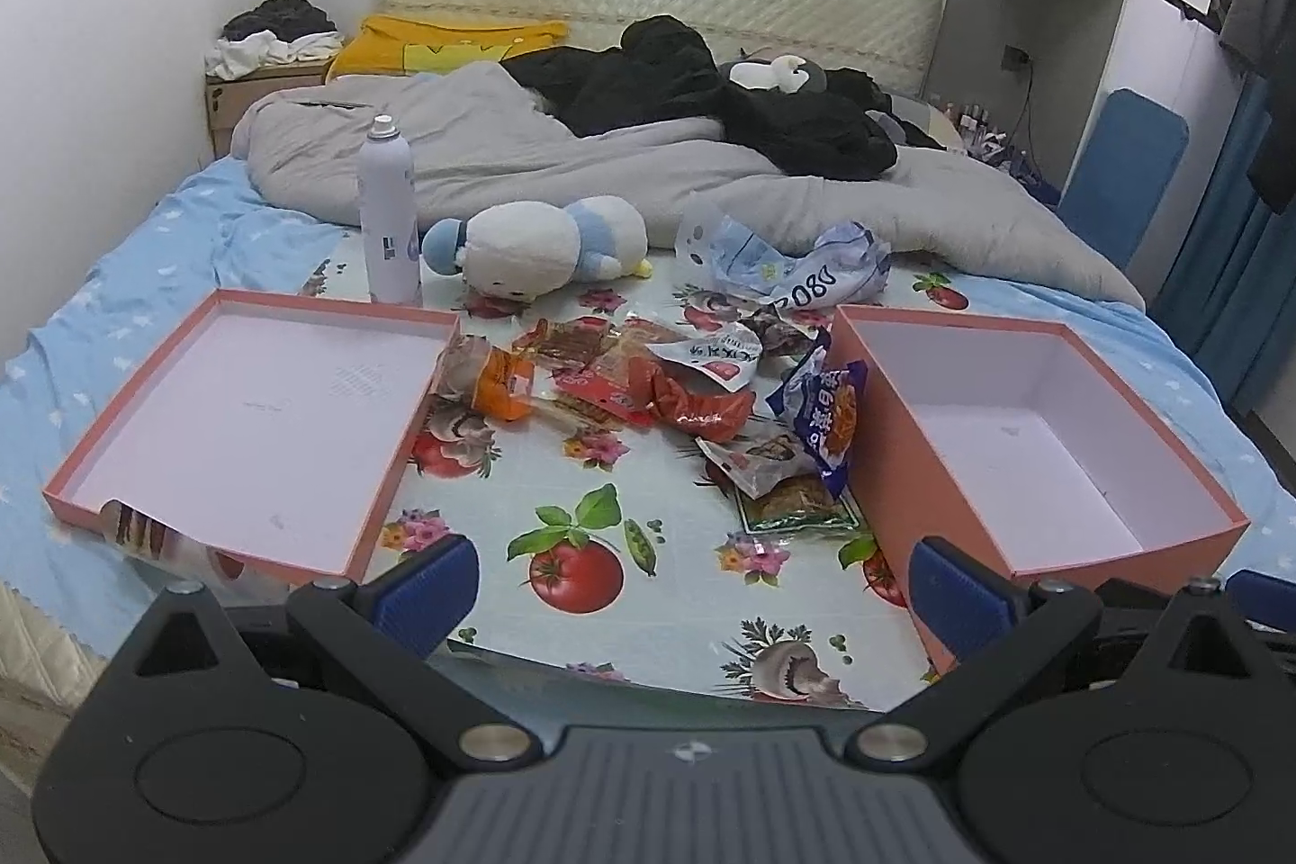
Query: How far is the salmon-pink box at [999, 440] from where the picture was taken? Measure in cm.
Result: Approx. 69.6 centimeters
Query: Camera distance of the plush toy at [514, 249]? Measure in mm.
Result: Approx. 691 millimeters
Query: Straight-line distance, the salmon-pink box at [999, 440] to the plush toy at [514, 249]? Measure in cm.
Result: Approx. 57.0 centimeters
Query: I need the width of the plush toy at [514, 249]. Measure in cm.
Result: Approx. 10.7 centimeters
